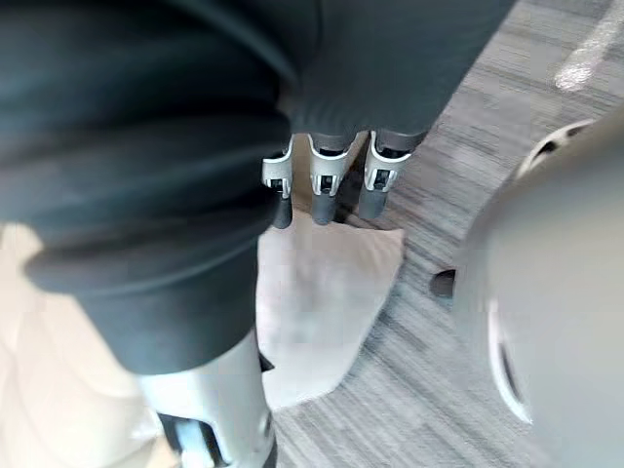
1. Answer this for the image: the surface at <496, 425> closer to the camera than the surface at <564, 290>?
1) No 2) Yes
1
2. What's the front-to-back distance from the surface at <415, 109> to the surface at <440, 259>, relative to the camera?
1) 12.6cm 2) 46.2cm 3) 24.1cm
2
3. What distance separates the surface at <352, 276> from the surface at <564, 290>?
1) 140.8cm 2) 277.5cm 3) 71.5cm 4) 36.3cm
4
